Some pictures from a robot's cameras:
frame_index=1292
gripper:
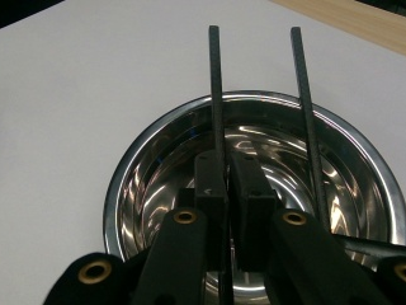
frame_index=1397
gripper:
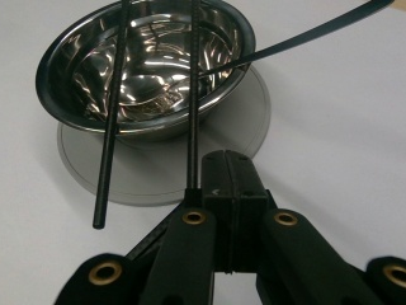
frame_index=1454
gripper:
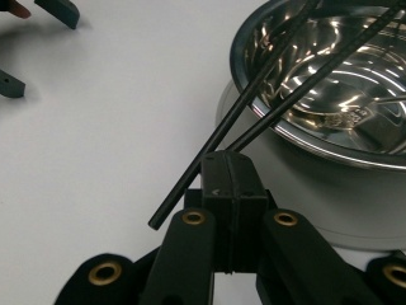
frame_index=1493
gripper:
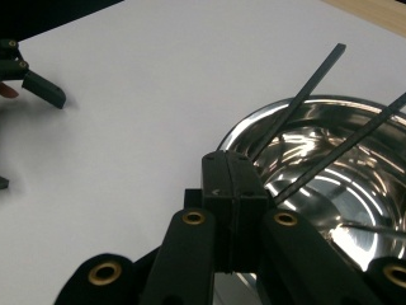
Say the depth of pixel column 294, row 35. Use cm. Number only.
31.0
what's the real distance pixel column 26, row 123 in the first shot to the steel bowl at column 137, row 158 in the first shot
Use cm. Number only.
16.0
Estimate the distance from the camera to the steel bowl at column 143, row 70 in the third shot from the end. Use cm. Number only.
21.8
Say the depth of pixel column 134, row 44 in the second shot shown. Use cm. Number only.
21.6
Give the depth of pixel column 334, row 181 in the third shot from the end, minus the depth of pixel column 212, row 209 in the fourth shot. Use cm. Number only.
8.9
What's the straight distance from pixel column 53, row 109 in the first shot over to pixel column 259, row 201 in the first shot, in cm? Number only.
24.3
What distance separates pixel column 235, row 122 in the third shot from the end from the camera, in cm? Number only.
19.2
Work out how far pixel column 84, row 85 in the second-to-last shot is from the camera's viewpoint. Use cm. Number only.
22.6
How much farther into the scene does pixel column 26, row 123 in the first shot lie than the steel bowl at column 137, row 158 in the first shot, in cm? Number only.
9.5
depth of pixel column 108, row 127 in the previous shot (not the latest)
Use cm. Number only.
19.8
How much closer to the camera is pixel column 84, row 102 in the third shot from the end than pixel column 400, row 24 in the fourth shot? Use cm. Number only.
14.6
